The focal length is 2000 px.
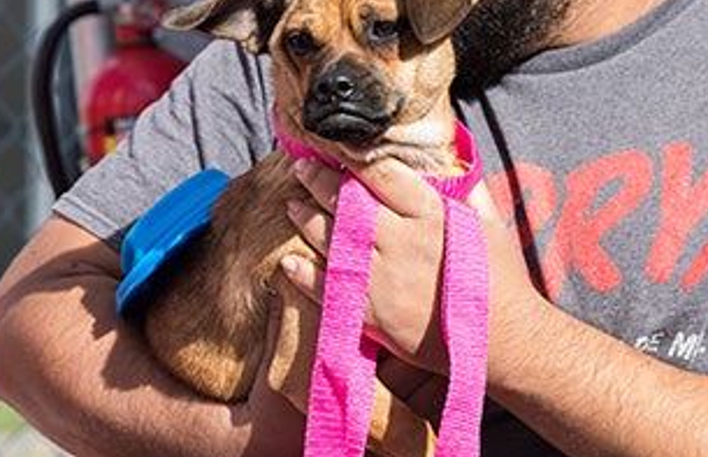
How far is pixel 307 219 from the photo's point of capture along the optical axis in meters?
2.37

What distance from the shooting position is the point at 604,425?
82.4 inches

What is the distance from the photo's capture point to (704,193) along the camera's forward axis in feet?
7.48

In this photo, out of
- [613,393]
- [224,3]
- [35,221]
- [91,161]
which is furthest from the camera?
[35,221]

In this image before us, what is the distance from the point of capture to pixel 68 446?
2555mm

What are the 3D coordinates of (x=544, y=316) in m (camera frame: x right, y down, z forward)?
(0.20, 0.09, 2.12)

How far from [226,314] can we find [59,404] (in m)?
0.25

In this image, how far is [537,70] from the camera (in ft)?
8.02

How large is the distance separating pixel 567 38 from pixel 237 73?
18.7 inches

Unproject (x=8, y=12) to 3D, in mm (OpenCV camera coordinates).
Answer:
(-1670, -1042, 9635)

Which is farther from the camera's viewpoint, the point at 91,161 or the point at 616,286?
the point at 91,161

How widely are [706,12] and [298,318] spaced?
0.62 metres

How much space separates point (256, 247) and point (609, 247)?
49 cm

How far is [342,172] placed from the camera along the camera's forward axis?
7.79 ft

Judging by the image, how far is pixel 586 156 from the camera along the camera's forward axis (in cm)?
234

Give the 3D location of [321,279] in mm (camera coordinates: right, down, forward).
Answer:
(-37, 59, 2307)

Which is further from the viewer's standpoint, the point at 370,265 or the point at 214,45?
the point at 214,45

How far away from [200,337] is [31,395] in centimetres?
23

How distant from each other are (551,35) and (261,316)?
1.67 feet

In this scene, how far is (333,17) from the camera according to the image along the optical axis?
2494mm

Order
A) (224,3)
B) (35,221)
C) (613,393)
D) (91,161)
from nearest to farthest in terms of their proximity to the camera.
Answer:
(613,393) → (224,3) → (91,161) → (35,221)

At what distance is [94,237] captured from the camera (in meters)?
2.59

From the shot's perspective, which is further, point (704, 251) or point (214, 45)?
point (214, 45)
